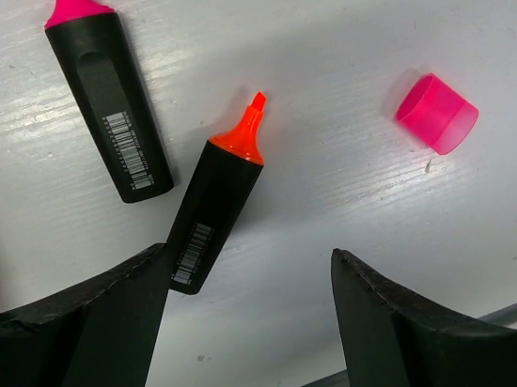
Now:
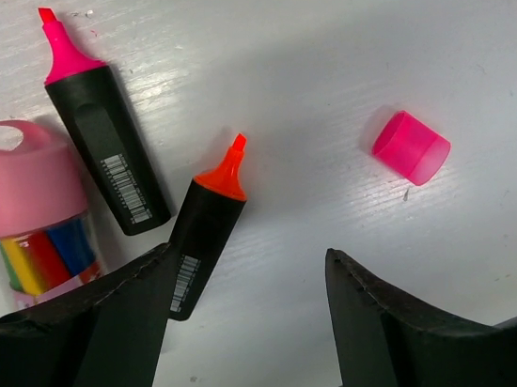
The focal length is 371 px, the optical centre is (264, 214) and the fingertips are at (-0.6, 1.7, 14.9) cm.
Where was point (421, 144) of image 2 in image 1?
[448, 110]
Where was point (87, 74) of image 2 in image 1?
[93, 19]
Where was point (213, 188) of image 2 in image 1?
[230, 149]
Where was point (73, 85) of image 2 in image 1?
[77, 30]
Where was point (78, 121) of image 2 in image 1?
[80, 72]
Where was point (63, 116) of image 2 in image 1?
[63, 64]
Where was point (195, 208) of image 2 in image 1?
[210, 171]
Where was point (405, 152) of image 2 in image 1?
[430, 119]
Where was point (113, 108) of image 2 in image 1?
[119, 60]
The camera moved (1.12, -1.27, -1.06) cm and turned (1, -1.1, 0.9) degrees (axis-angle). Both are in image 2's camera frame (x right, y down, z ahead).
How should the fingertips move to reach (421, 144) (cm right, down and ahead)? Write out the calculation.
In image 1: (448, 110)
Lens distortion: small
With the camera's turn undone = (448, 110) rotated by (-1, 1.1, -0.9) degrees = (454, 113)
Parallax in x = 454 - 421 = 33 px
Pixels from centre = 454 - 264 = 190 px
Depth = (focal length * move right - pixels from centre * move ahead) / parallax = (371 * 1.12 - 190 * (-1.06)) / 33 = (415.52 - (-201.4)) / 33 = 616.92 / 33 = 18.7 cm
Right of the camera = (x - centre x) * depth / focal length = (421 - 264) * 18.7 / 371 = 7.9 cm
Down from the camera = (y - centre y) * depth / focal length = (144 - 214) * 18.7 / 371 = -3.5 cm
From the fingertips = (right, down, depth) - fingertips = (7.9, -3.5, 18.7) - (-0.6, 1.7, 14.9) = (8.5, -5.2, 3.8) cm
Between the fingers? no
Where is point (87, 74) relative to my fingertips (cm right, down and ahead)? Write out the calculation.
In image 1: (93, 19)
Lens distortion: small
With the camera's turn undone = (93, 19) rotated by (-1, 1.1, -0.9) degrees = (100, 31)
Parallax in y = 31 - 74 = -43 px
Pixels from centre = 31 - 214 = -183 px
Depth = (focal length * move down - pixels from centre * move ahead) / parallax = (371 * (-1.27) - (-183) * (-1.06)) / (-43) = (-471.17 - 193.98) / (-43) = -665.15 / (-43) = 15.5 cm
Right of the camera = (x - centre x) * depth / focal length = (87 - 264) * 15.5 / 371 = -7.4 cm
Down from the camera = (y - centre y) * depth / focal length = (74 - 214) * 15.5 / 371 = -5.8 cm
From the fingertips = (right, down, depth) - fingertips = (-7.4, -5.8, 15.5) - (-0.6, 1.7, 14.9) = (-6.8, -7.5, 0.6) cm
Between the fingers? no
